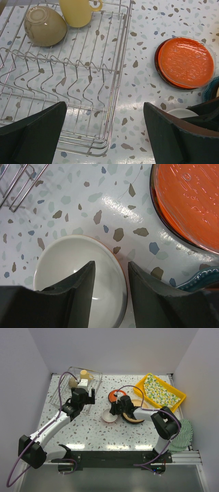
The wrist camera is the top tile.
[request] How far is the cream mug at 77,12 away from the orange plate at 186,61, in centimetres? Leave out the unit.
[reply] 32.3
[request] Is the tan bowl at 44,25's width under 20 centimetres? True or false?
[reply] true
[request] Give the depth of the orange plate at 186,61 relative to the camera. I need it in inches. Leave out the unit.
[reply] 14.5
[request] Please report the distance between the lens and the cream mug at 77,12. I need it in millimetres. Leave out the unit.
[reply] 343
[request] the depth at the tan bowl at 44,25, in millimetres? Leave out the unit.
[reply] 329
